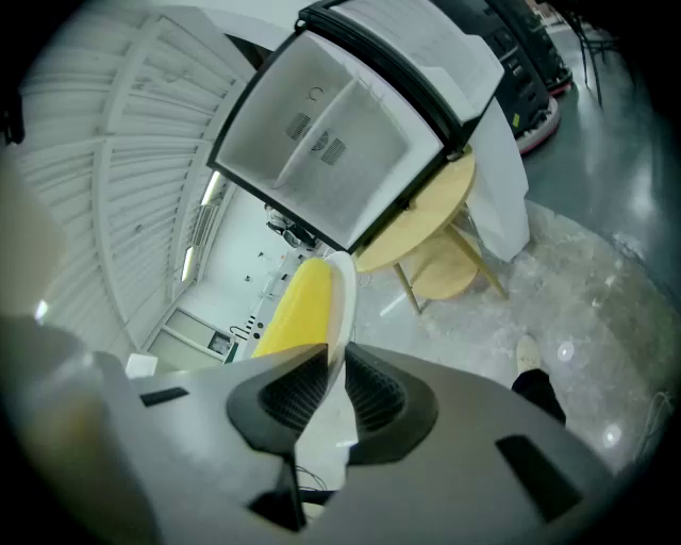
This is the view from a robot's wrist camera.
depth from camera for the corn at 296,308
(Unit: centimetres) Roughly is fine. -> 13cm
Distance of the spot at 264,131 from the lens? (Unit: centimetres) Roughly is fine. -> 38cm
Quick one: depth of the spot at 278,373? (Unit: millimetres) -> 67mm
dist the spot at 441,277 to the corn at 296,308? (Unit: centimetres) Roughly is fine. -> 74cm
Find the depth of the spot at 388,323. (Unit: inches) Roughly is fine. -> 44in
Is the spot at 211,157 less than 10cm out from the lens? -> No
